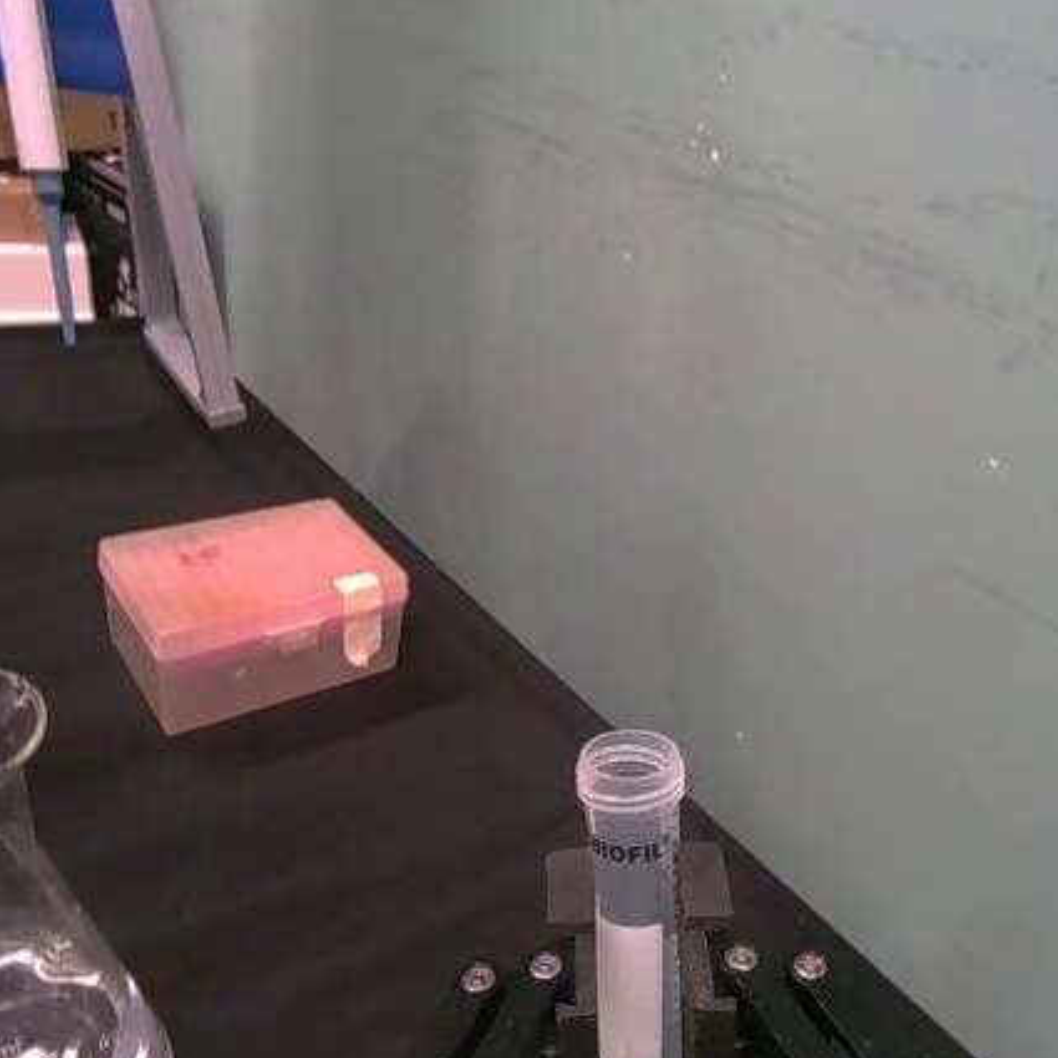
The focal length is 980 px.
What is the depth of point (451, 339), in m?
1.117
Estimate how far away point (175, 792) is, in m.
0.391
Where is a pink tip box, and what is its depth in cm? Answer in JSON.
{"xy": [242, 613], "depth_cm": 40.7}
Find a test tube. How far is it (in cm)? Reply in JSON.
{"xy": [636, 817], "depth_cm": 14.5}
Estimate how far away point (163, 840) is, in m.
0.371
